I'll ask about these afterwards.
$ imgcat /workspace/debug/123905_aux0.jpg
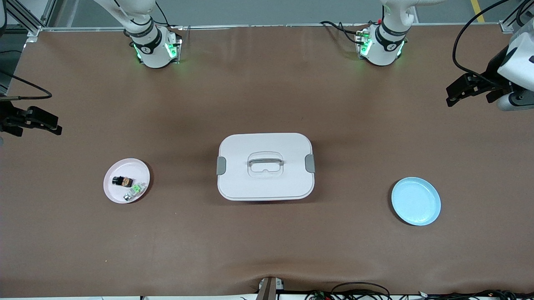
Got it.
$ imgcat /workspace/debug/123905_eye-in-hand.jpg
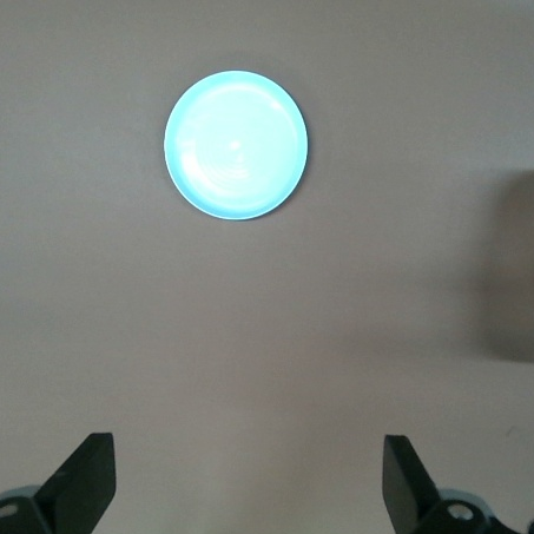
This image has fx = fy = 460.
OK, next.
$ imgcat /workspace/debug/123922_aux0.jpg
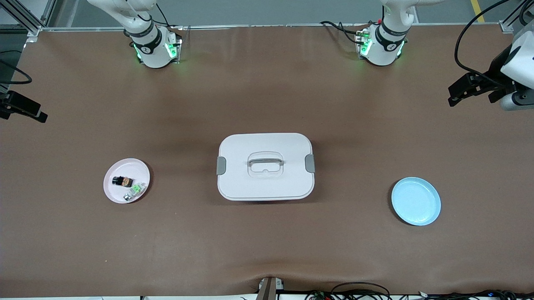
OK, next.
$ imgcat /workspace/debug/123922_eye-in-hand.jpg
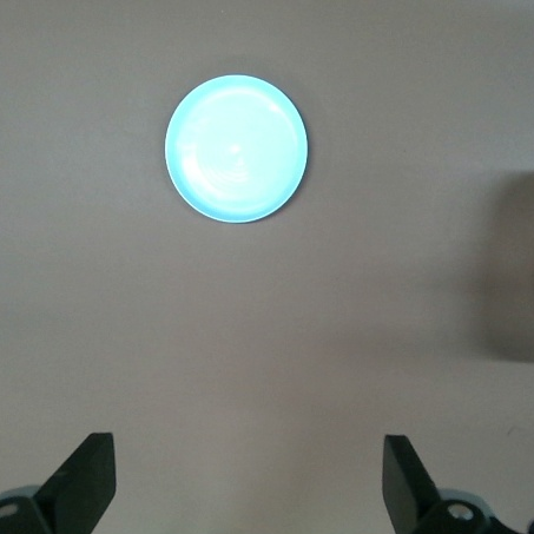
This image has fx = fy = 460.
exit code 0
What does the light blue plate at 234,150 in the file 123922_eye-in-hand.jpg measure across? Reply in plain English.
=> Edge to edge, the light blue plate at 234,150 in the file 123922_eye-in-hand.jpg spans 18.8 cm.
